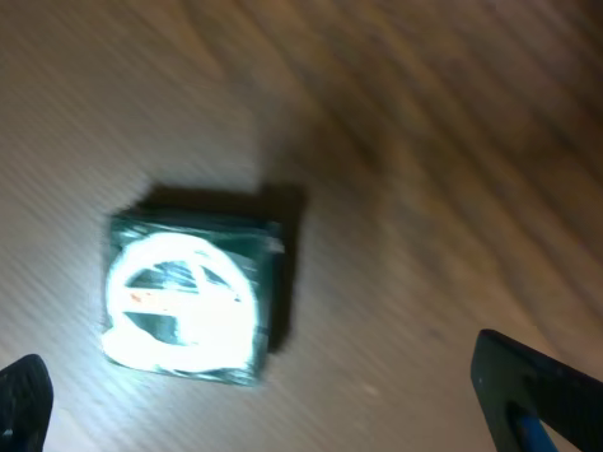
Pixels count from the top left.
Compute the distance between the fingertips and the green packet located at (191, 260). 6.2 centimetres in a straight line.
